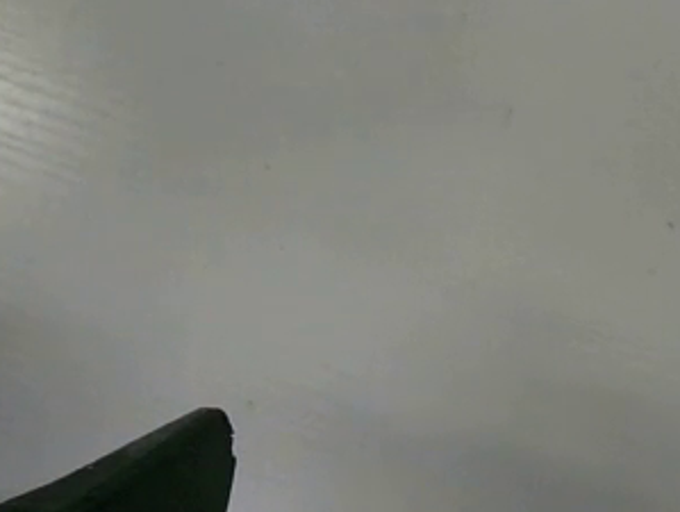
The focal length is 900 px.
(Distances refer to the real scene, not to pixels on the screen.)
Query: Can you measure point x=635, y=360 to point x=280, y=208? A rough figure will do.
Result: Around 15 centimeters
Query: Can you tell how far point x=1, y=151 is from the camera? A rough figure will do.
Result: Around 30 centimeters
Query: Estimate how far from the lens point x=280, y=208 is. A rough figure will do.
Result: Around 32 centimeters
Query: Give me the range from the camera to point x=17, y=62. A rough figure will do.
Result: Around 30 centimeters
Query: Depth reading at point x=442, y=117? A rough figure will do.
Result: Around 32 centimeters
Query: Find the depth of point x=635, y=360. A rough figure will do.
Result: Around 33 centimeters
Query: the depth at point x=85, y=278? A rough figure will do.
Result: Around 31 centimeters
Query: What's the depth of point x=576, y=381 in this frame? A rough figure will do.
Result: Around 33 centimeters
